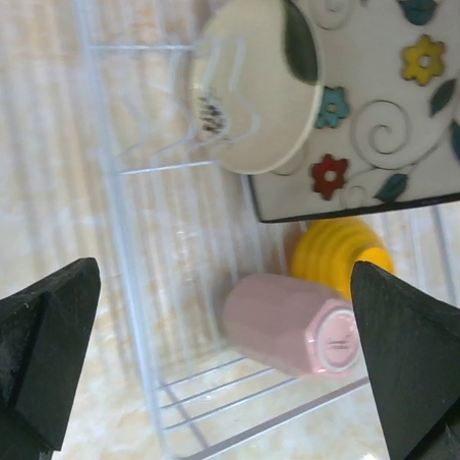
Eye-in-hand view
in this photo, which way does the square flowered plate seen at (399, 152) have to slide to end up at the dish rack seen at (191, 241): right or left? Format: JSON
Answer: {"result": "left"}
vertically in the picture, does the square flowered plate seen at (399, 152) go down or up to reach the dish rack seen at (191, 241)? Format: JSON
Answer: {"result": "down"}
